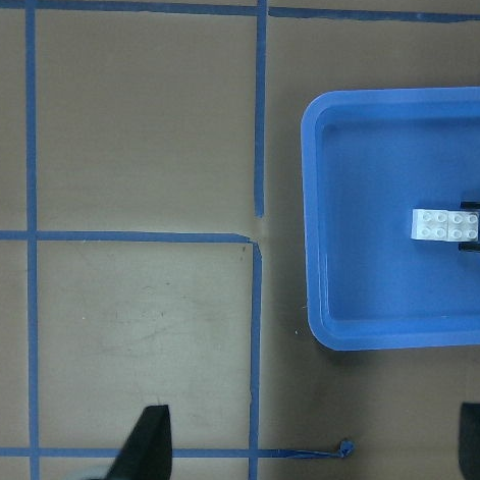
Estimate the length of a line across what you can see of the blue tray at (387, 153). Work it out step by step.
Actual size ≈ 26.3 cm
Opposite edges: (452, 89), (459, 343)
Apparent size = √((459 − 452)² + (343 − 89)²) = 254 px
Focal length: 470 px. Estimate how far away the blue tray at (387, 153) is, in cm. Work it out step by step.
Depth = focal length × actual size / apparent size = 470 × 26.3 / 254 = 48.7 cm
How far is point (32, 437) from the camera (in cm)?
52.0
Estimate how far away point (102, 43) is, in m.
0.495
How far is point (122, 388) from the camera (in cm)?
51.9
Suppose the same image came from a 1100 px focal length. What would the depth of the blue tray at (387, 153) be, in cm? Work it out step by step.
Depth = focal length × actual size / apparent size = 1100 × 26.3 / 254 = 113.9 cm
